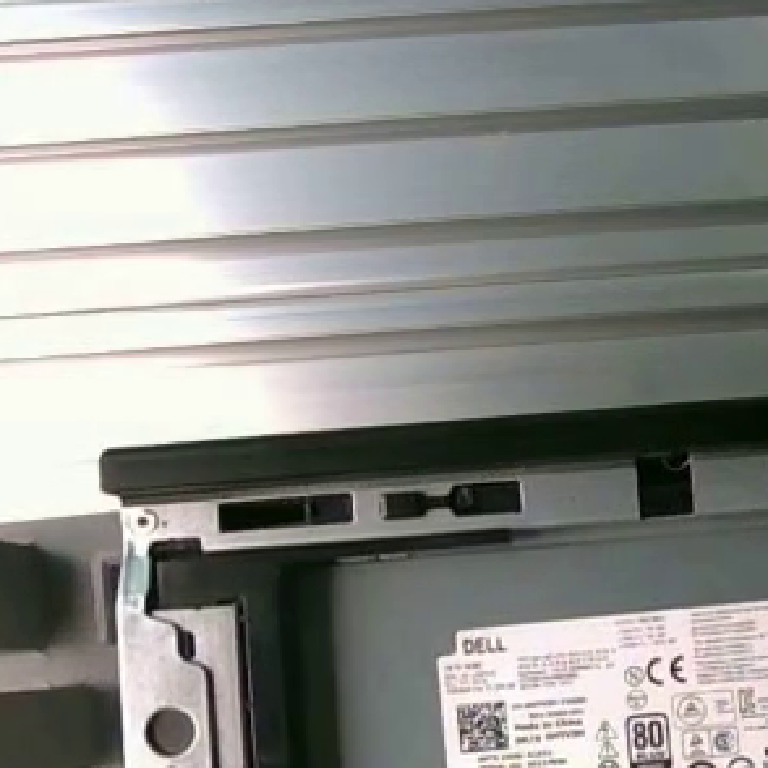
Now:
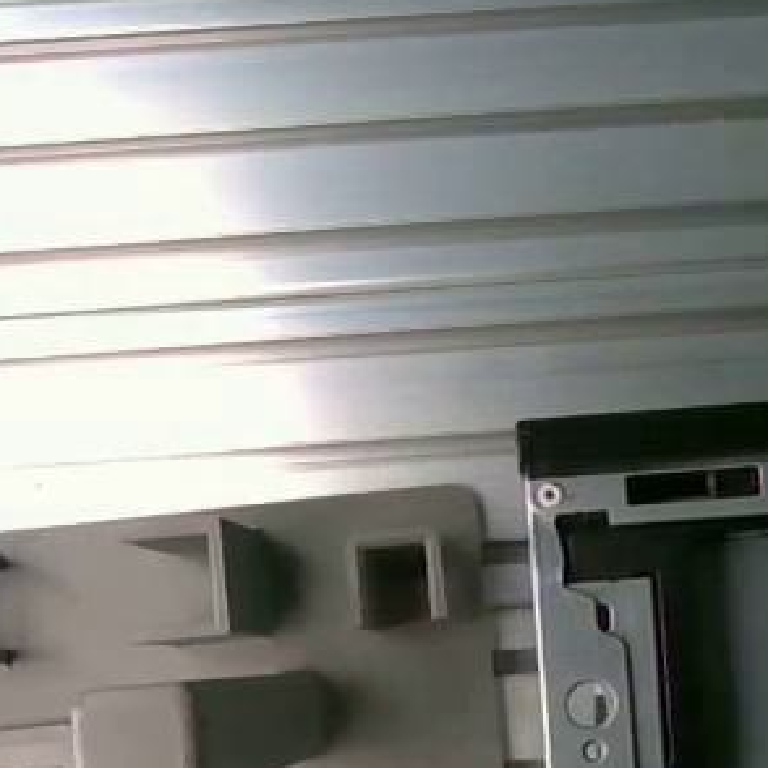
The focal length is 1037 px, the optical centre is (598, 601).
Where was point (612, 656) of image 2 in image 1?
[193, 685]
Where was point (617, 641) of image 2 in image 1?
[199, 669]
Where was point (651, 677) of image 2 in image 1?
[234, 705]
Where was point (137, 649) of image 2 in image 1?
out of view
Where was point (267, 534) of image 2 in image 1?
[43, 548]
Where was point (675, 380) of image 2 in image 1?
[452, 393]
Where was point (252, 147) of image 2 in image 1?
[32, 161]
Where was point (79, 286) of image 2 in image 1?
out of view
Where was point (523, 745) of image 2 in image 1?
hidden
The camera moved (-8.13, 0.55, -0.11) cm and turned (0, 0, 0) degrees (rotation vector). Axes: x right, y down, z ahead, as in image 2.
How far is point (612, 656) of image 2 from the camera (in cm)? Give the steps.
Match in image 1: (193, 685)
Lens distortion: small
Without the rotation = (193, 685) rotated by (0, 0, 0) degrees = (193, 685)
Shift in x = 193 - 612 = -419 px
Pixels from centre = 193 - 598 = -405 px
Depth = (focal length * move right - pixels from centre * move ahead) / shift = (1037 * (-8.13) - (-405) * (-0.11)) / (-419) = (-8430.81 - 44.55) / (-419) = -8475.36 / (-419) = 20.2 cm
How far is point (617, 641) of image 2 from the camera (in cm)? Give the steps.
Match in image 1: (199, 669)
Lens distortion: small
Without the rotation = (199, 669) rotated by (0, 0, 0) degrees = (199, 669)
Shift in x = 199 - 617 = -418 px
Pixels from centre = 199 - 598 = -399 px
Depth = (focal length * move right - pixels from centre * move ahead) / shift = (1037 * (-8.13) - (-399) * (-0.11)) / (-418) = (-8430.81 - 43.89) / (-418) = -8474.7 / (-418) = 20.3 cm
